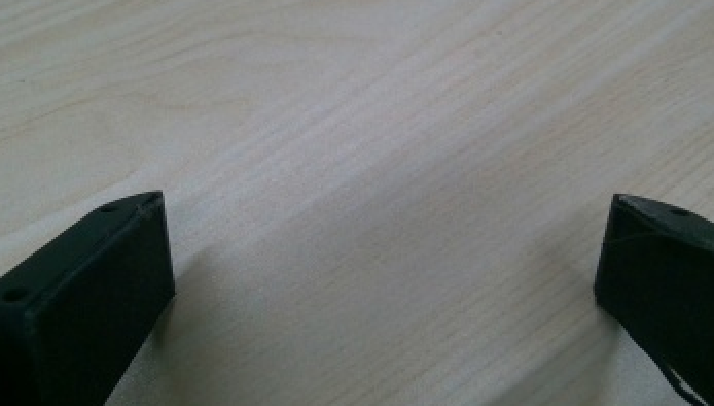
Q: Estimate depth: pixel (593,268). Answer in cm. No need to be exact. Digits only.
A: 10
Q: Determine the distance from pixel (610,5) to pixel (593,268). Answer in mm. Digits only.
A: 87
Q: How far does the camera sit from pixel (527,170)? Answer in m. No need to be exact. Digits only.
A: 0.11
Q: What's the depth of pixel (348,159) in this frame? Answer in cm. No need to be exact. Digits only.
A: 11
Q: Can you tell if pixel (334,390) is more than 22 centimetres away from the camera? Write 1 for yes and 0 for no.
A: 0
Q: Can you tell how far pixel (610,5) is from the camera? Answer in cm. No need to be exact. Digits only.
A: 14
